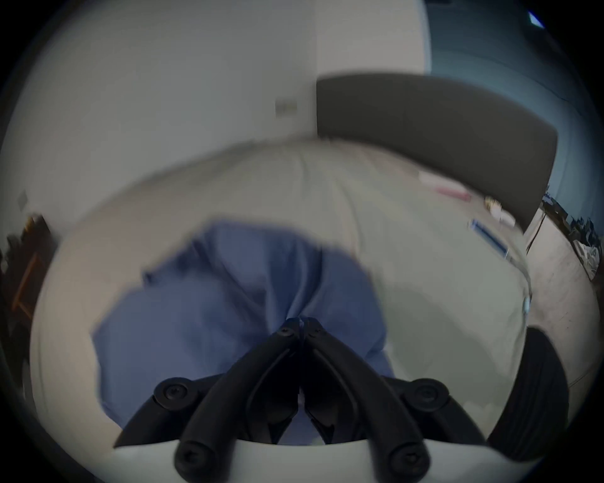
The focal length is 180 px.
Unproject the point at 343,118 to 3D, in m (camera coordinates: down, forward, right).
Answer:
(-0.819, 0.975, 0.268)

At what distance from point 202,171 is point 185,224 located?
1.264ft

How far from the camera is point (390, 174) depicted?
0.551 metres

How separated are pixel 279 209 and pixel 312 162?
32.8cm

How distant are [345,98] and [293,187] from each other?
92.5 cm

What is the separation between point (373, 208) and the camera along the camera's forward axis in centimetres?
38.4

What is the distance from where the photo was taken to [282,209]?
38.1 centimetres

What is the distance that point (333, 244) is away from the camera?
30.0cm

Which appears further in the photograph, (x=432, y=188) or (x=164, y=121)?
(x=164, y=121)

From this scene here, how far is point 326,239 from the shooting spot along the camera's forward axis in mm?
309

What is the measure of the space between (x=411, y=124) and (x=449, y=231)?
2.189 ft

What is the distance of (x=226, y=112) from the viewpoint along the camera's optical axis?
851mm

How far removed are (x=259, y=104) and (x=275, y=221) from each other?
3.495 feet

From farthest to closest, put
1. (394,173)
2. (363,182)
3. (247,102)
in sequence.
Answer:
1. (247,102)
2. (394,173)
3. (363,182)

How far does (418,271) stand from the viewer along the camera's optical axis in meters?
0.253

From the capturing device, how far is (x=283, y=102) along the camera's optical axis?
3.285ft

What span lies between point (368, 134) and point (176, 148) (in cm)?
115.5

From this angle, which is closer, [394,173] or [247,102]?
[394,173]

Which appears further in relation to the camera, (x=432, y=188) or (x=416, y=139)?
(x=416, y=139)

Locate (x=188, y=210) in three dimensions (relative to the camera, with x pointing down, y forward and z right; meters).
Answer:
(-0.081, 0.393, -0.290)

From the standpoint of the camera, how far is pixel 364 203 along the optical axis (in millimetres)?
398

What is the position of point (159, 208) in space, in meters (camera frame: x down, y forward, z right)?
(-0.100, 0.414, -0.423)

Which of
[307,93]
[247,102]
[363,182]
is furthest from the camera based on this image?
[307,93]
